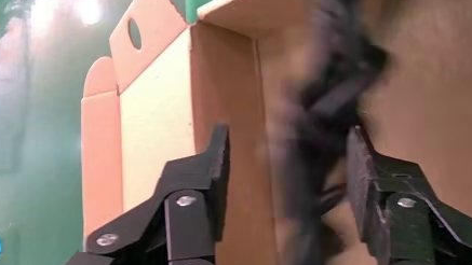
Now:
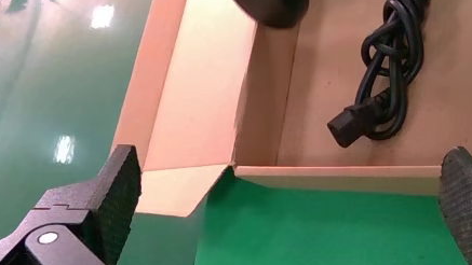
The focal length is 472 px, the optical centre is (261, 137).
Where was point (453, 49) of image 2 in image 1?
out of view
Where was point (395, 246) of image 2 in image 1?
out of view
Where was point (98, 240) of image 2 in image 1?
on the gripper
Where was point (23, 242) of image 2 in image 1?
on the gripper
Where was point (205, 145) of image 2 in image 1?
out of view
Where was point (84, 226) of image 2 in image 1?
on the gripper
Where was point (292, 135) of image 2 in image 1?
out of view
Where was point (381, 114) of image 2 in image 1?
out of view
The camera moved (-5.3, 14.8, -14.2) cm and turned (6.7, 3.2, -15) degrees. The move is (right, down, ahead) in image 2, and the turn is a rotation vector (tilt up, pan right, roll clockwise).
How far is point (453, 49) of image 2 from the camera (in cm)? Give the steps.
Match in image 1: out of view, so can't triangulate
Depth by eye ≈ 35.0 cm
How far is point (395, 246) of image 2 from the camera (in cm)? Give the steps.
Match in image 1: out of view, so can't triangulate
Depth by eye ≈ 33.0 cm
